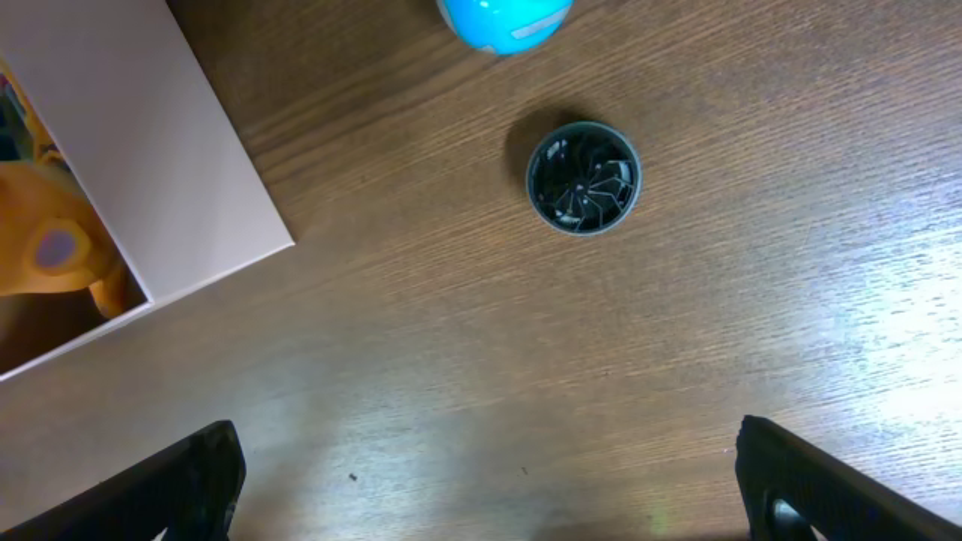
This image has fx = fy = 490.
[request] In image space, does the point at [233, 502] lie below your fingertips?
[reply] Yes.
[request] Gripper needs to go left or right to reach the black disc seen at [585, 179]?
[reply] right
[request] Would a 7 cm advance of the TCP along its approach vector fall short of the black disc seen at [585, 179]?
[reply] Yes.
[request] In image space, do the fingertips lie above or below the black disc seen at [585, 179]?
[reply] Below.
